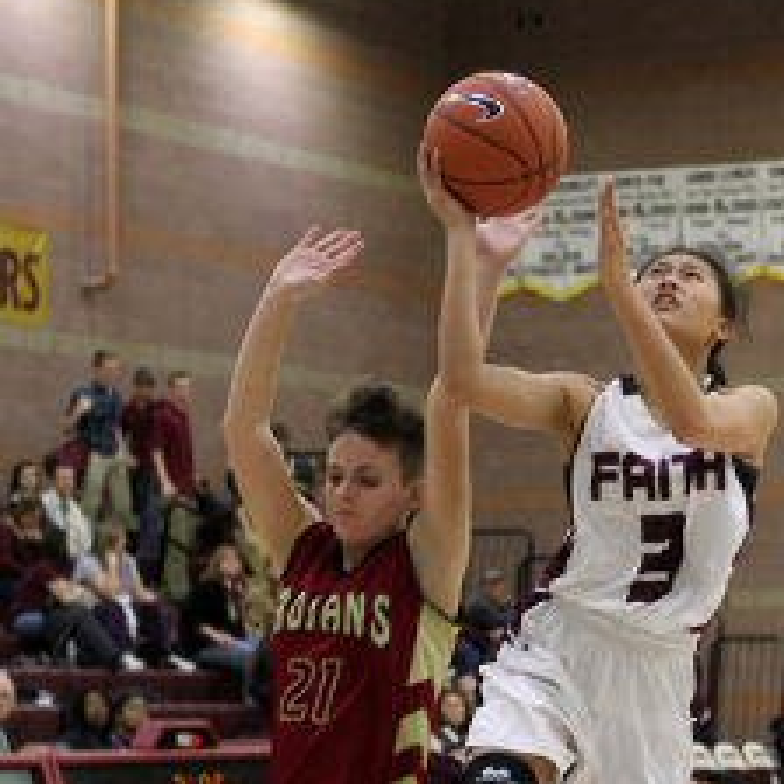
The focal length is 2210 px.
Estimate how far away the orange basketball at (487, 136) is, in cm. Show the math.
Endpoints: (495, 71), (495, 217)
Real size ≈ 25.2 cm
Size in the image = 217 − 71 = 146 px
Distance = focal length × real size / size in the image = 2210 × 25.2 / 146 = 381.5 cm
